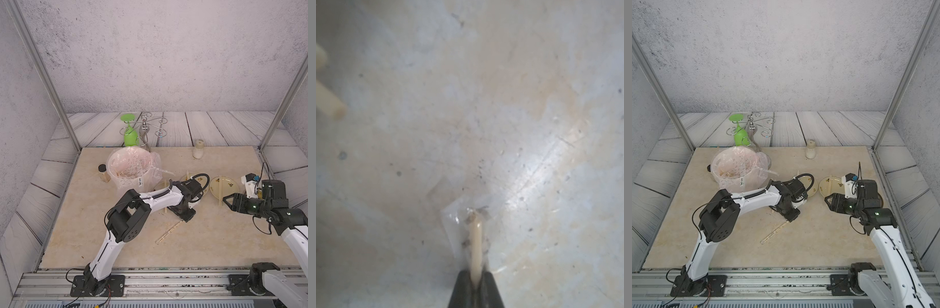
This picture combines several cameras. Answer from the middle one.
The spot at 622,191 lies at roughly 9 cm from the camera.
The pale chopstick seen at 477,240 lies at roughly 8 cm from the camera.
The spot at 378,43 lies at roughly 6 cm from the camera.
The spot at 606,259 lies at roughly 10 cm from the camera.
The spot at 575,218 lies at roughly 9 cm from the camera.
